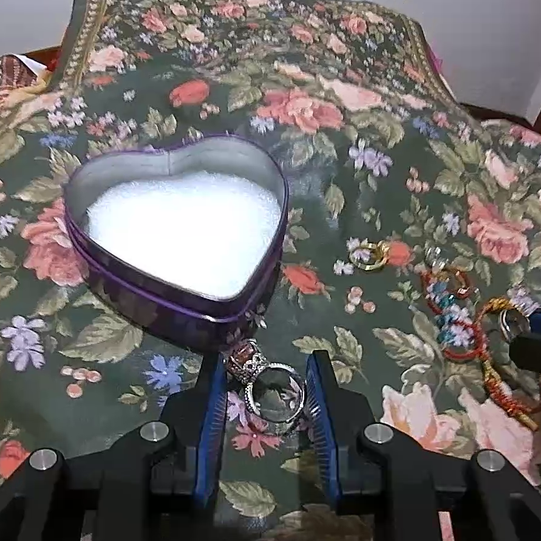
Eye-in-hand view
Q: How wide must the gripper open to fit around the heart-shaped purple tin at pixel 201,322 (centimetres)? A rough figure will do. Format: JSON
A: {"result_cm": 8}
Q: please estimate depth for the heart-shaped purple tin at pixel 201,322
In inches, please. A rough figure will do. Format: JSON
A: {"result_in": 5}
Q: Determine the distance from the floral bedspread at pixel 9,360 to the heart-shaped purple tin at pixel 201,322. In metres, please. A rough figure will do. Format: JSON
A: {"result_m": 0.08}
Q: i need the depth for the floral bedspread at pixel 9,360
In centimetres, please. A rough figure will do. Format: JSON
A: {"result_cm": 12}
